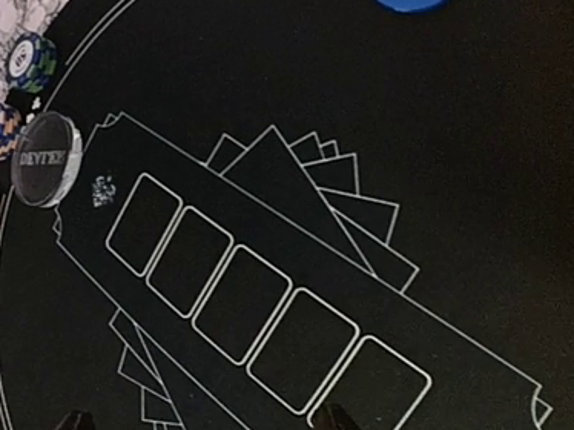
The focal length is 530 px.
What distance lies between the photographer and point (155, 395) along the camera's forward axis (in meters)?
0.25

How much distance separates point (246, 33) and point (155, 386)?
0.18m

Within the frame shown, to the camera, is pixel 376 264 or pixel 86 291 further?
pixel 86 291

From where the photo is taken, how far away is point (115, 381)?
258 mm

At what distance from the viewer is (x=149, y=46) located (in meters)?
0.28

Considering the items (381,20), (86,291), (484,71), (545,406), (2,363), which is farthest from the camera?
(2,363)

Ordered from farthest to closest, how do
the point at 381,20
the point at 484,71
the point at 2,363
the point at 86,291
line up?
the point at 2,363 → the point at 86,291 → the point at 381,20 → the point at 484,71

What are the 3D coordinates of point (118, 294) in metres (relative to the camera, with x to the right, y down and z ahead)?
(-0.087, 0.042, 0.265)

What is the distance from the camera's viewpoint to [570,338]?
0.17 meters

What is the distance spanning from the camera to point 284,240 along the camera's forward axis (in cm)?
22.8

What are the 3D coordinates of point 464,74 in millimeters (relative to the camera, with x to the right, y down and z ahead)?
(73, -54, 201)

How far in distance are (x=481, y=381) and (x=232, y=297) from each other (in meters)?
0.11

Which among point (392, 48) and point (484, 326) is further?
point (392, 48)

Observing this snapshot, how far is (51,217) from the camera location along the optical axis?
0.30 meters

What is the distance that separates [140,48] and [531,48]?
20.7 cm

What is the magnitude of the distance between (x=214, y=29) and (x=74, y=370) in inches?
7.97

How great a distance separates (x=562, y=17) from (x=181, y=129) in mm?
186

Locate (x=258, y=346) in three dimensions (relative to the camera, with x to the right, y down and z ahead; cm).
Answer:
(-1.1, 5.7, 22.6)

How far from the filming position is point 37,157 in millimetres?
299

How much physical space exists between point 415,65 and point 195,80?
0.11m

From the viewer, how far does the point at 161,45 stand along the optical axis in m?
0.28

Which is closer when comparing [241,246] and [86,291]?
[241,246]

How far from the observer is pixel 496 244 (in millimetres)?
188
